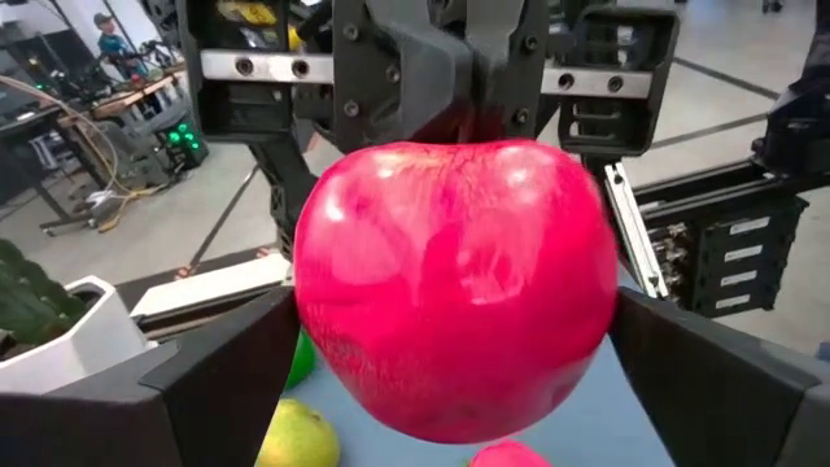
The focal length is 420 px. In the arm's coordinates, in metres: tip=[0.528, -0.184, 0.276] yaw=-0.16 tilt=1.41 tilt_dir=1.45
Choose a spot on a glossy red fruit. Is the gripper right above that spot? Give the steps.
Glossy red fruit: at (457, 248)
Going straight down, the gripper lands at: (457, 310)
Gap right in the picture: about 0.005 m
Gap up in the picture: about -0.020 m (measured parallel to the ground, though from here the point appears above the landing spot)
Picture right, in the arm's axes = (cos(yaw), sin(yaw)) = (cos(-0.16), sin(-0.16)) = (0.987, -0.159)
Picture up, in the arm's axes = (-sin(yaw), cos(yaw)) = (0.159, 0.987)
Move = gap right * picture right + gap up * picture up = 0.005 * (0.987, -0.159) + (-0.020) * (0.159, 0.987) = (0.002, -0.021) m
Goal = tip + move = (0.528, -0.184) + (0.002, -0.021) = (0.530, -0.205) m
Length of the move = sqrt(0.002^2 + (-0.021)^2) = 0.021 m
Lined up (within 0.02 m)? 0.021 >= 0.02, so no
